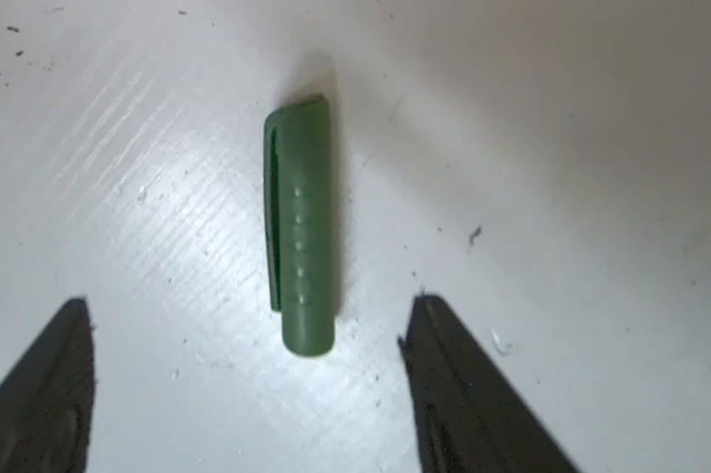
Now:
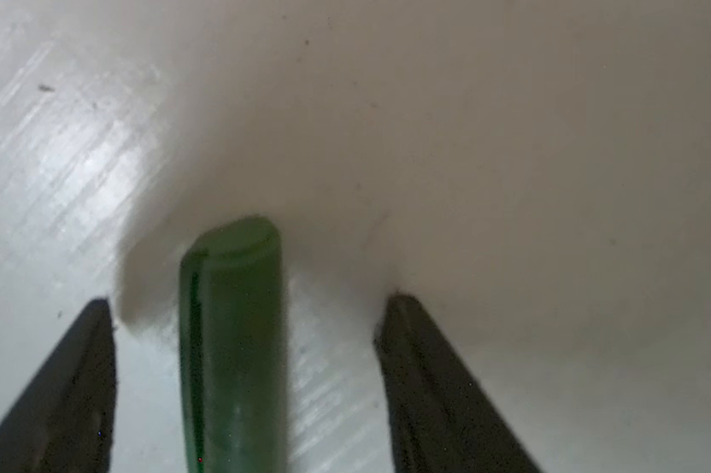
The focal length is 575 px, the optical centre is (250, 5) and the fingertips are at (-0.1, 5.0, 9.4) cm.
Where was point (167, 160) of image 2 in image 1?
[256, 60]
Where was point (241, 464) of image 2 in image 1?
[304, 287]
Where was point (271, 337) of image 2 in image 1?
[326, 184]
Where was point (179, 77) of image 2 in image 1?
[265, 3]
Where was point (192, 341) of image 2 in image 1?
[272, 186]
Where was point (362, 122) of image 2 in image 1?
[385, 27]
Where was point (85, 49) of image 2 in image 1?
out of view
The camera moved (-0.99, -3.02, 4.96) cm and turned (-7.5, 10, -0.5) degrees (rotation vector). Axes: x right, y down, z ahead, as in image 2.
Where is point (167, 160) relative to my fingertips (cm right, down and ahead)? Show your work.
Same point in image 1: (256, 60)
Lens distortion: small
Without the rotation = (256, 60) rotated by (7.5, -10, 0.5) degrees = (155, -16)
Parallax in y = -16 - 160 = -176 px
Pixels from centre = -16 - 5 = -21 px
Depth = (focal length * move down - pixels from centre * move ahead) / parallax = (575 * (-3.02) - (-21) * 4.96) / (-176) = (-1736.5 - (-104.16)) / (-176) = -1632.34 / (-176) = 9.3 cm
Right of the camera = (x - centre x) * depth / focal length = (167 - 250) * 9.3 / 575 = -1.3 cm
Down from the camera = (y - centre y) * depth / focal length = (160 - 5) * 9.3 / 575 = 2.5 cm
From the fingertips = (right, down, depth) - fingertips = (-1.3, 2.5, 9.3) - (-0.1, 5.0, 9.4) = (-1.2, -2.5, -0.1) cm
Would the fingertips close on that exact spot? no
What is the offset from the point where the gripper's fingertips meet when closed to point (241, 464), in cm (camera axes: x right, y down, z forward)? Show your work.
Same point in image 1: (304, 287)
Lens distortion: small
Without the rotation = (304, 287) rotated by (7.5, -10, 0.5) degrees = (201, 199)
Parallax in y = 199 - 464 = -265 px
Pixels from centre = 199 - 5 = 194 px
Depth = (focal length * move down - pixels from centre * move ahead) / parallax = (575 * (-3.02) - 194 * 4.96) / (-265) = (-1736.5 - 962.24) / (-265) = -2698.74 / (-265) = 10.2 cm
Right of the camera: about -0.2 cm
Down from the camera: about 7.7 cm
From the fingertips = (right, down, depth) - fingertips = (-0.2, 7.7, 10.2) - (-0.1, 5.0, 9.4) = (-0.1, 2.7, 0.8) cm
Would the fingertips close on that exact spot? no
